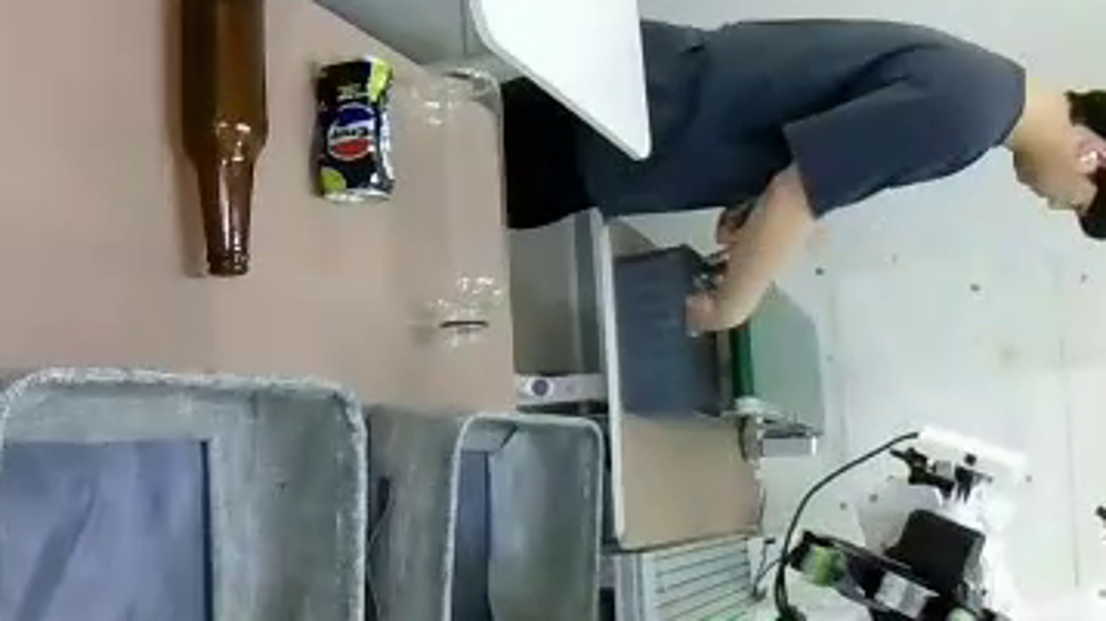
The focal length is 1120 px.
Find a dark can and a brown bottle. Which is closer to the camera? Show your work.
Dark can: pixel (356, 128), depth ≈ 81.2 cm
Brown bottle: pixel (227, 125), depth ≈ 66.5 cm
Comparison: 66.5 < 81.2
Answer: brown bottle
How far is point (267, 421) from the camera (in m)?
0.676
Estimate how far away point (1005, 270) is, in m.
3.124
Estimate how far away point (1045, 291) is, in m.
3.064
